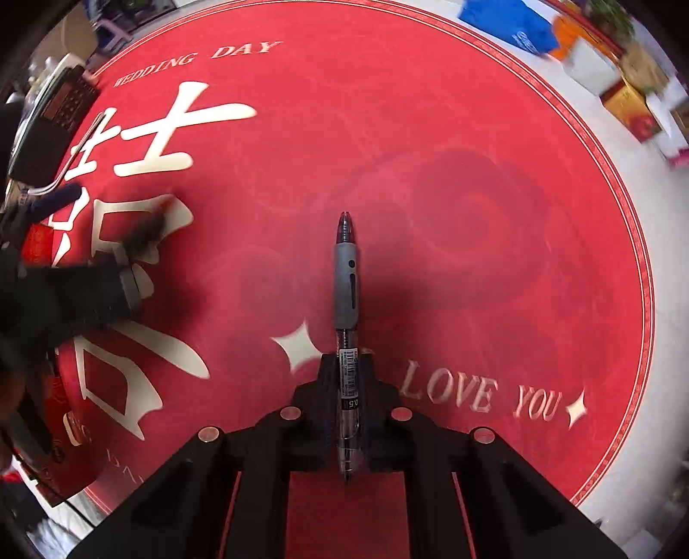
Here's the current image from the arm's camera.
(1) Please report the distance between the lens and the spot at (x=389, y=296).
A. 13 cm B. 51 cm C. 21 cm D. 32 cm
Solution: A
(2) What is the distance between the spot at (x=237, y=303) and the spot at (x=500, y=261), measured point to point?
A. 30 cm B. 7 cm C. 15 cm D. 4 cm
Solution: C
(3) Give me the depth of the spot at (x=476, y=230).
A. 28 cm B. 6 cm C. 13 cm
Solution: C
